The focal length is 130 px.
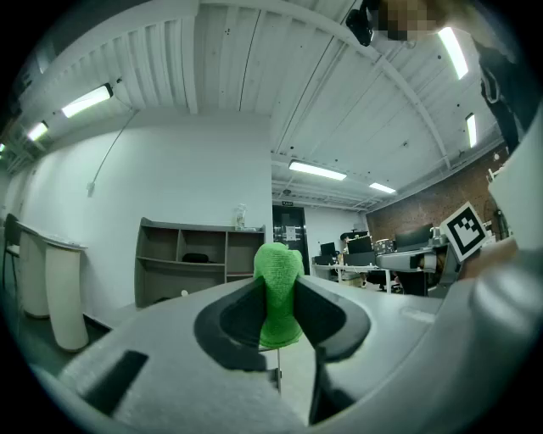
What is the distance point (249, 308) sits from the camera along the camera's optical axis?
0.077 metres

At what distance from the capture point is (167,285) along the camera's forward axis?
0.668 m

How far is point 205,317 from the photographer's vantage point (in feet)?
0.151

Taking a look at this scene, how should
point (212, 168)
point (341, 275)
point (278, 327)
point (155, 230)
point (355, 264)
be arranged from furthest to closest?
point (341, 275) → point (355, 264) → point (212, 168) → point (155, 230) → point (278, 327)

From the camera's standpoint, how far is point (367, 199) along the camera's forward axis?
153.26 inches

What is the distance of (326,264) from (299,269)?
348.2 cm

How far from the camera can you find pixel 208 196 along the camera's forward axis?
96.0cm

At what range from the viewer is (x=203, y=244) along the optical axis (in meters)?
0.837

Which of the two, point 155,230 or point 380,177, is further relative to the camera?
point 380,177

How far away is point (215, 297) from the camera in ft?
0.211

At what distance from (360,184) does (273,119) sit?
300.3 centimetres

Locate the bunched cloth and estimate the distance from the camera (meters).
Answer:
(277, 285), 0.095 meters

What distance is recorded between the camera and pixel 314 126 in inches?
66.62

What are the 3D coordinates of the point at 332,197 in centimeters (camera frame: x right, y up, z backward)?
(188.0, 60.5, -394.4)

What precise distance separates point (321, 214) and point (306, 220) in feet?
2.353

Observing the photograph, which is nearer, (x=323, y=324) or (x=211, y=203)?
(x=323, y=324)

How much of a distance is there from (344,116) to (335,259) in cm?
296.9

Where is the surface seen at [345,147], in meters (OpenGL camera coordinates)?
(1.335, 1.272, -2.057)
